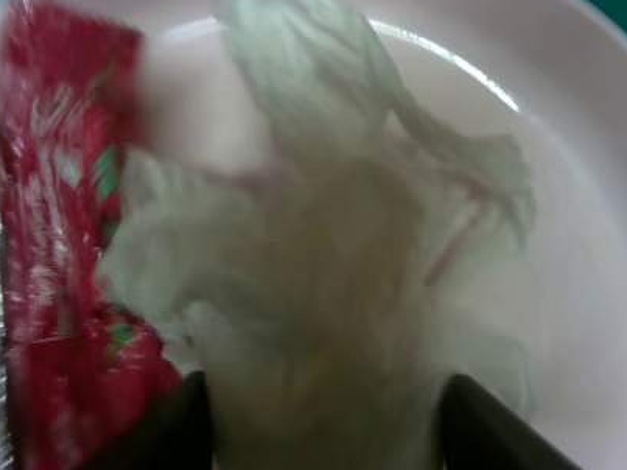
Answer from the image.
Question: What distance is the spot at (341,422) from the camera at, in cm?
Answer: 10.1cm

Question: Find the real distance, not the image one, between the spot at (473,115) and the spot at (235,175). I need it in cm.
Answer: 5.1cm

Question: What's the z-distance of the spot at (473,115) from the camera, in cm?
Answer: 10.1cm

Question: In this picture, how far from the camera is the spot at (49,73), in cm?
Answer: 10.0cm

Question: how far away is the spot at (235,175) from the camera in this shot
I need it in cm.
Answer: 10.7cm

